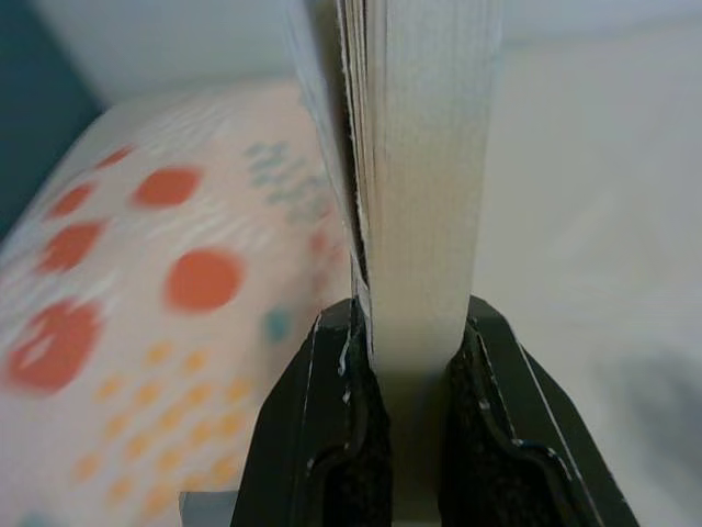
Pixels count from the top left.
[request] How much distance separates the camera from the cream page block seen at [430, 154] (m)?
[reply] 0.057
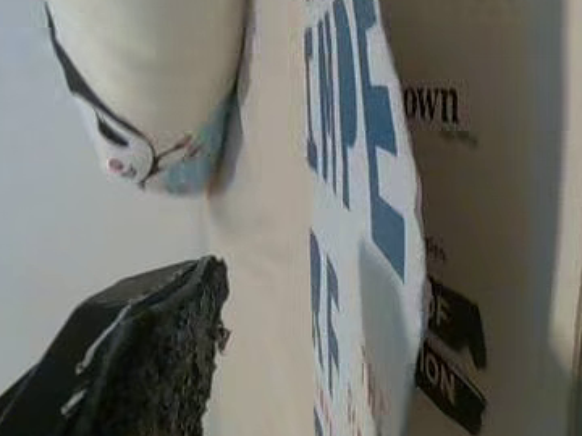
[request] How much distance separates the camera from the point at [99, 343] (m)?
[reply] 0.075
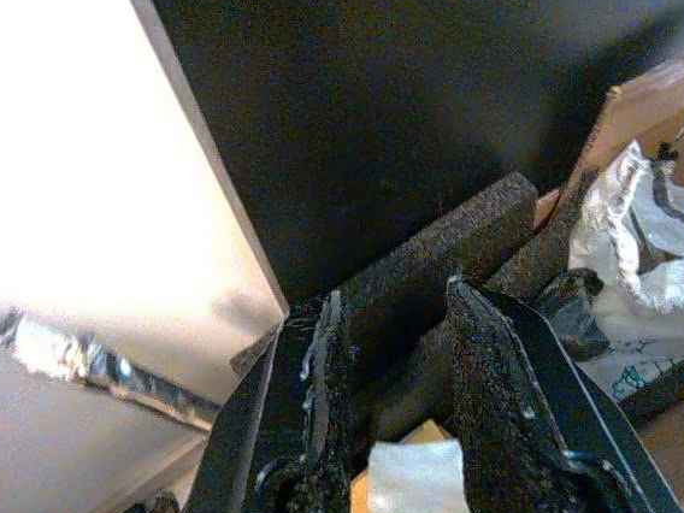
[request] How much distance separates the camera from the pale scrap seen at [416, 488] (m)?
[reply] 0.377
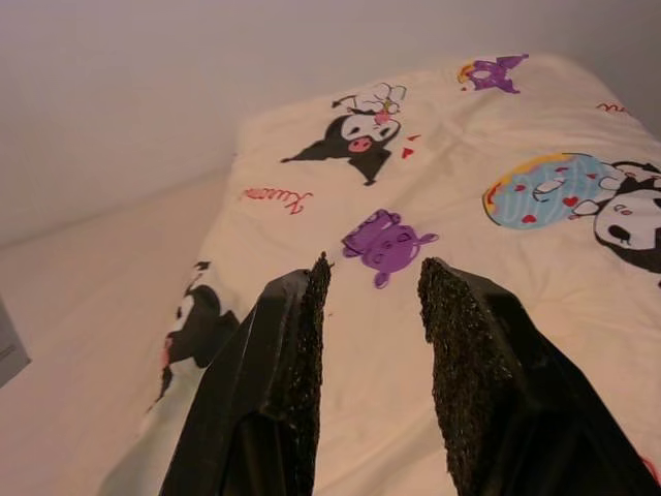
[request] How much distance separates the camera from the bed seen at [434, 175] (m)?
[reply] 0.570
